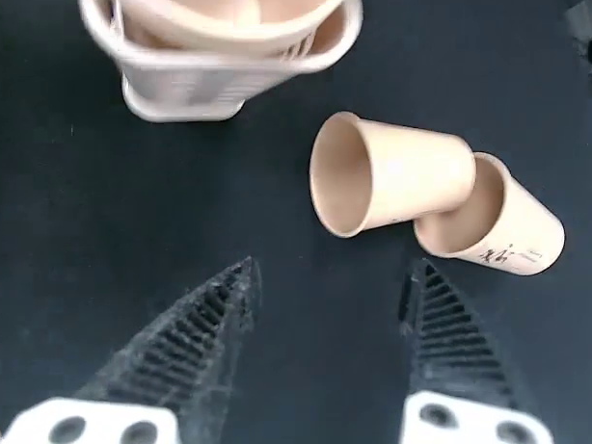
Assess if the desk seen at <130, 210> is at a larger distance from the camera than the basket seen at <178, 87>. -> yes
